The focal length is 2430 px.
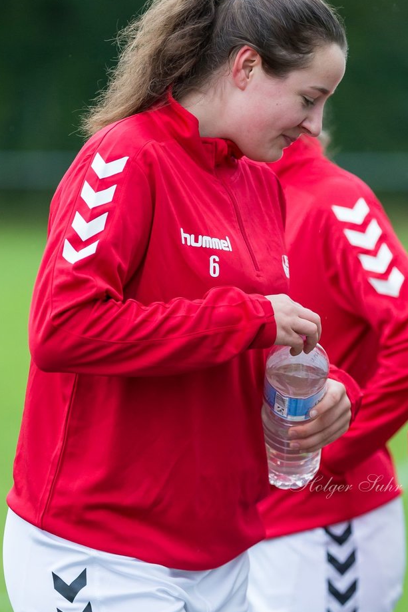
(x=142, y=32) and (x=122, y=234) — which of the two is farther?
(x=142, y=32)

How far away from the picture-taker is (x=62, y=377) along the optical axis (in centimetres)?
507

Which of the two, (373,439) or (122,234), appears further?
(373,439)

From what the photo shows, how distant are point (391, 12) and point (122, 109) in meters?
54.9

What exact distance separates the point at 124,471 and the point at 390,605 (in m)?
2.12

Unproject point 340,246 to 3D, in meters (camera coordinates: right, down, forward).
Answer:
(0.38, -0.16, 6.76)

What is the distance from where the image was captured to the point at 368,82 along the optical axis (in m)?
59.5

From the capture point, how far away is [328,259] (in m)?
6.84

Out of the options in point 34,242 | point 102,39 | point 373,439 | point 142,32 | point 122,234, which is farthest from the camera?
point 102,39

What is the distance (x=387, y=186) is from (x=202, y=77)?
46529mm

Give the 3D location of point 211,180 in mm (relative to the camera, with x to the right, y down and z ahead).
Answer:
(18, -278, 5368)

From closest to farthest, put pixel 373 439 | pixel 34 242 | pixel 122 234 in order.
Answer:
pixel 122 234
pixel 373 439
pixel 34 242

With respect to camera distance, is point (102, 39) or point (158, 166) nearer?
point (158, 166)

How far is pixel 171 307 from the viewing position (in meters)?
4.82

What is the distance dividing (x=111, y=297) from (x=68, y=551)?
1.82ft

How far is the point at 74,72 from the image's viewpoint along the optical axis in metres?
58.0

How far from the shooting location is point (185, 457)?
5.07m

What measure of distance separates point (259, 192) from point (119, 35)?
0.89 metres

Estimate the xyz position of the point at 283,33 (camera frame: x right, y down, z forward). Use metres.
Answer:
(0.17, -0.58, 5.21)

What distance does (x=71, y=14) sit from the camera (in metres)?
58.4

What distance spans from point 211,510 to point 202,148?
783 mm

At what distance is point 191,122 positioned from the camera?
5256 mm

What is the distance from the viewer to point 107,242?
478 cm
